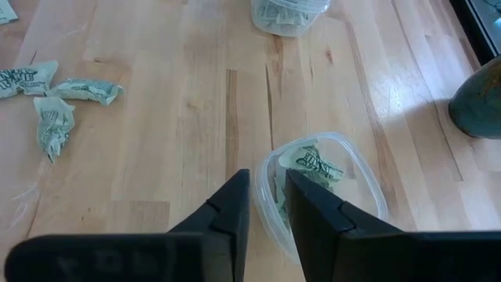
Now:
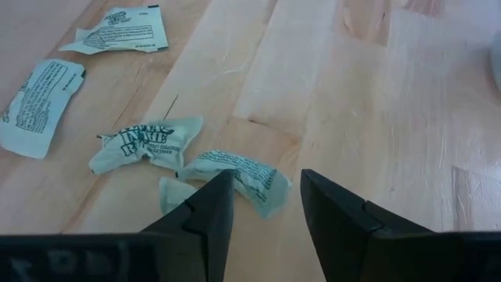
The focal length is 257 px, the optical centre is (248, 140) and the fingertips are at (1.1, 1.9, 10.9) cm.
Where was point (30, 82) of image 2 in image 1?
out of view
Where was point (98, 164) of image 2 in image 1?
out of view
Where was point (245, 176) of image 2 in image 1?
[92, 88]
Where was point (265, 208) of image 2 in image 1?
[107, 101]
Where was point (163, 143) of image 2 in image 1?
[31, 81]
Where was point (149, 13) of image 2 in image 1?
out of view
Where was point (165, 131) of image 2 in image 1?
[30, 72]
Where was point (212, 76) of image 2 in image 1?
[61, 35]
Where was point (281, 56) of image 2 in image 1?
[112, 19]
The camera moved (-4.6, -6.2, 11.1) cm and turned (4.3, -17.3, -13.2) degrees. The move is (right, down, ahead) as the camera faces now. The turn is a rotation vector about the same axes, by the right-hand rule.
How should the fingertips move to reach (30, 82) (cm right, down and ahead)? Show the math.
In image 1: out of view, so can't triangulate
Depth ≈ 12.9 cm
Right of the camera ≈ -11.2 cm
Down from the camera ≈ -2.9 cm
From the fingertips = (right, down, depth) - fingertips = (-11.2, -2.9, 12.9) - (1.1, 1.9, 10.9) = (-12.3, -4.8, 2.0) cm
Would the fingertips close on that exact spot? no
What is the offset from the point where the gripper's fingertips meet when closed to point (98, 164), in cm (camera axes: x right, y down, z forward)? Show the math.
In image 1: out of view, so can't triangulate
Depth ≈ 11.8 cm
Right of the camera = (x - centre x) · depth / focal length = (98 - 248) · 11.8 / 257 = -6.9 cm
Down from the camera = (y - centre y) · depth / focal length = (164 - 140) · 11.8 / 257 = 1.1 cm
From the fingertips = (right, down, depth) - fingertips = (-6.9, 1.1, 11.8) - (1.1, 1.9, 10.9) = (-8.0, -0.8, 0.9) cm
Would the fingertips close on that exact spot? no
